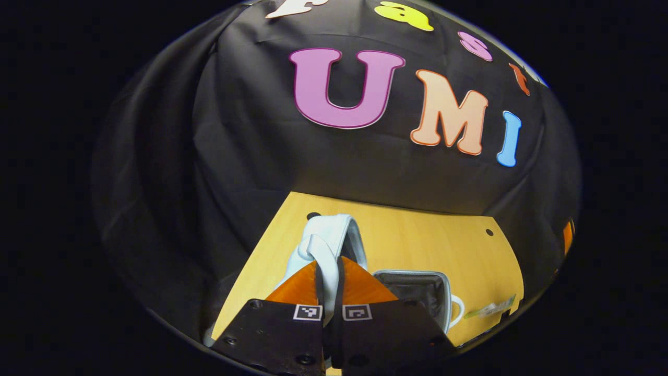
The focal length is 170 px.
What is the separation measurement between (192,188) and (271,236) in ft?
1.38

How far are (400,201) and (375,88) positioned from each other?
1.672 ft

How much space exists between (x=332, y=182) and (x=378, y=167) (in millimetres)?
192

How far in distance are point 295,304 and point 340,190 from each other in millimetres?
621

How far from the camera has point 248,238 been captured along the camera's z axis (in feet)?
2.81

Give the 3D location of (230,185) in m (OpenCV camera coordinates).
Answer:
(-0.469, -0.026, 0.655)

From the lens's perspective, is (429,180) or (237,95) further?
(429,180)

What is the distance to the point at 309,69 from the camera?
1.215ft

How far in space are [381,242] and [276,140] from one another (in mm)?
541

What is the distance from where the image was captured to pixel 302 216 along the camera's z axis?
56.7 centimetres

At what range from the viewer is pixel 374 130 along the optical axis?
49.4cm

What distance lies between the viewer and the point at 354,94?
1.368ft

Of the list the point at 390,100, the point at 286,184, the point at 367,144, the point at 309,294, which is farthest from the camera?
the point at 286,184

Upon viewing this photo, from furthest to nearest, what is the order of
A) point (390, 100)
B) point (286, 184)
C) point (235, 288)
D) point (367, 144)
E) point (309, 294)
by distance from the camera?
1. point (286, 184)
2. point (367, 144)
3. point (390, 100)
4. point (235, 288)
5. point (309, 294)

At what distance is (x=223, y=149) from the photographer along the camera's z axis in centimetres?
54.9

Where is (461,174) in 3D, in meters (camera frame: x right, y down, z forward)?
(0.519, -0.076, 0.530)

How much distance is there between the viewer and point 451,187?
0.58m

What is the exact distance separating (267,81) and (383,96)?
1.228ft

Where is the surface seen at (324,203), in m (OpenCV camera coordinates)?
(-0.036, 0.058, 0.639)

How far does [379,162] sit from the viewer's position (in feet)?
1.87

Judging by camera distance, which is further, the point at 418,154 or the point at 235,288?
the point at 418,154

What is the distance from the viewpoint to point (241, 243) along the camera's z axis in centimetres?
83.8

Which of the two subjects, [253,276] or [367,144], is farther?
[367,144]
